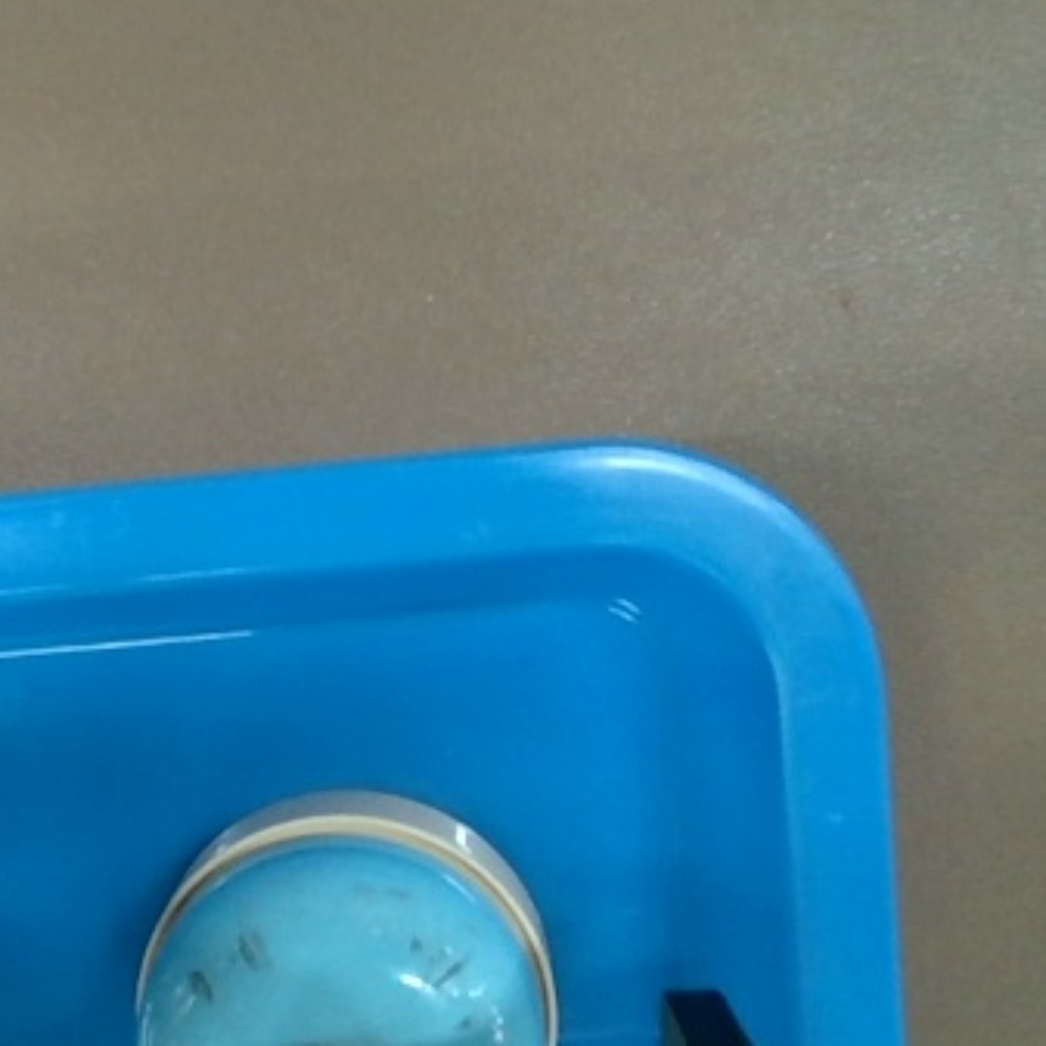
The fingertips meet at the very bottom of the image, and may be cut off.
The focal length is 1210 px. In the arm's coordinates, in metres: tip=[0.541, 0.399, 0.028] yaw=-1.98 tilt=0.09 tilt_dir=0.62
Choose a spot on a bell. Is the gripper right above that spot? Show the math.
Bell: pixel (352, 1022)
Where the gripper would land: (306, 1016)
Gap right in the image ≈ 0.007 m
Gap up in the image ≈ 0.002 m
Image right, in the arm's axes = (cos(yaw), sin(yaw)) = (cos(-1.98), sin(-1.98)) = (-0.398, -0.917)
Image up, in the arm's axes = (-sin(yaw), cos(yaw)) = (0.917, -0.398)
Move = gap right × image right + gap up × image up = 0.007 × (-0.398, -0.917) + 0.002 × (0.917, -0.398) = (-0.001, -0.007) m
New position = tip + move = (0.541, 0.399) + (-0.001, -0.007) = (0.540, 0.392) m
Distance to move = √((-0.001)² + (-0.007)²) = 0.007 m
Lined up (within 0.02 m)? 0.007 < 0.02, so yes
